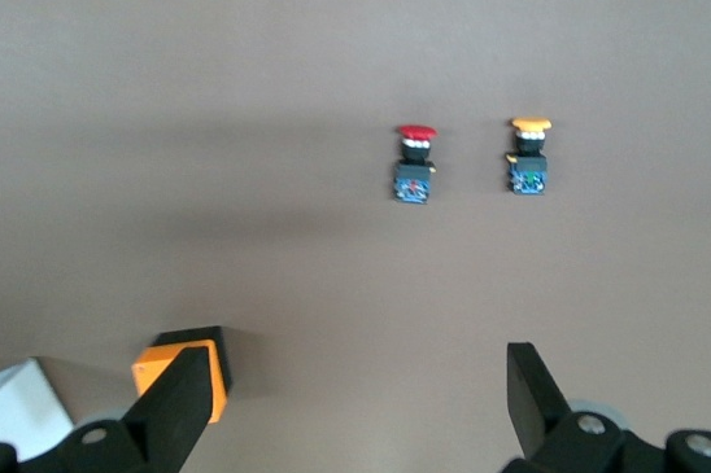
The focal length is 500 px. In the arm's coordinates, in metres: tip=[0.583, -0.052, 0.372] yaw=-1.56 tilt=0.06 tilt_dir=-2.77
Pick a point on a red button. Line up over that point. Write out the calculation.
Red button: pixel (414, 165)
Where the gripper would land: (370, 166)
Offset right in the image ≈ 0.045 m
Offset up in the image ≈ 0.005 m
Image right, in the arm's axes = (cos(yaw), sin(yaw)) = (cos(-1.56), sin(-1.56)) = (0.011, -1.000)
Image up, in the arm's axes = (-sin(yaw), cos(yaw)) = (1.000, 0.011)
Move = offset right × image right + offset up × image up = 0.045 × (0.011, -1.000) + 0.005 × (1.000, 0.011) = (0.005, -0.045) m
Goal = tip + move = (0.583, -0.052) + (0.005, -0.045) = (0.588, -0.097) m
Length of the move = √(0.005² + (-0.045)²) = 0.045 m
Lined up before the move (within 0.02 m)? 0.045 ≥ 0.02, so no
